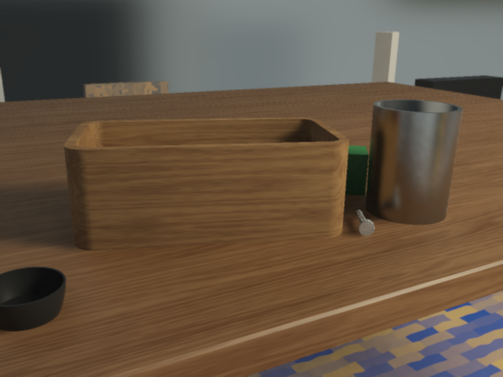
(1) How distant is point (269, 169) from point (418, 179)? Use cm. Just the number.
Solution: 15
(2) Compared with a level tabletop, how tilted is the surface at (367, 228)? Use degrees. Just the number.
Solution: 90
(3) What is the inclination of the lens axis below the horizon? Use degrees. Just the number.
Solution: 18
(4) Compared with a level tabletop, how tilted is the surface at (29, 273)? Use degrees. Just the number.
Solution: 83
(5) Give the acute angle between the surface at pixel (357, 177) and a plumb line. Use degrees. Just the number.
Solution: 0
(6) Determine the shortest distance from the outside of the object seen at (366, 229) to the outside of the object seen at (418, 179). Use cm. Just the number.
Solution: 2
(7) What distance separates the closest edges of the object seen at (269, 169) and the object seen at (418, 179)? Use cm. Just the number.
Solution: 4
